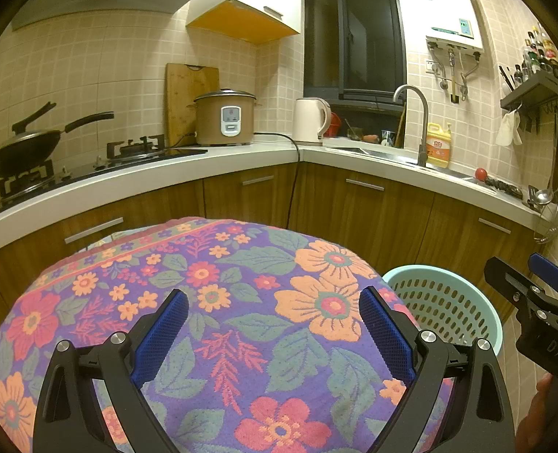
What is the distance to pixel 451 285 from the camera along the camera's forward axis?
0.36m

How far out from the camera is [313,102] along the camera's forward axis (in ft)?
3.05

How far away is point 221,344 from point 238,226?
24.5 centimetres

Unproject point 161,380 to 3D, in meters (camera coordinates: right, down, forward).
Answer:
(-0.100, 0.131, 0.138)

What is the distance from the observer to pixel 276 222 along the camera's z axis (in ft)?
2.81

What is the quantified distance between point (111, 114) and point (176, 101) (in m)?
0.47

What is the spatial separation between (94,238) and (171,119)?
752 millimetres

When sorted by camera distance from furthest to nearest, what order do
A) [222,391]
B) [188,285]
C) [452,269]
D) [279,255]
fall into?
[452,269] → [279,255] → [188,285] → [222,391]

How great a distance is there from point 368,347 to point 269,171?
25.23 inches

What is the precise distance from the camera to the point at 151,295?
0.757 feet

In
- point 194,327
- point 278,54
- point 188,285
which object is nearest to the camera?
point 194,327

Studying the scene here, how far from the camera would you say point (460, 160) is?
2.840 feet

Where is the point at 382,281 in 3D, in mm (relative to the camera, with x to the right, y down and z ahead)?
(141, 73, 275)

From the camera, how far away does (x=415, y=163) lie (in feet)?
3.03

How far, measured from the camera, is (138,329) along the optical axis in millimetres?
67

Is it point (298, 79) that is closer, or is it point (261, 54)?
point (261, 54)

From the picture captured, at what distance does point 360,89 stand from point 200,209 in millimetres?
1234

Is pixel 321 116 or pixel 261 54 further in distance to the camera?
pixel 261 54

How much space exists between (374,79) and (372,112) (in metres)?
0.23

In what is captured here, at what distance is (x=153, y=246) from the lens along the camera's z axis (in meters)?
0.33

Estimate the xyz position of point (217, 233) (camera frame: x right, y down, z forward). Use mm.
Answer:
(-106, 12, 376)

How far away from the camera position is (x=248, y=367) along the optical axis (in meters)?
0.16

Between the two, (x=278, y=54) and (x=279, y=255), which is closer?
(x=279, y=255)
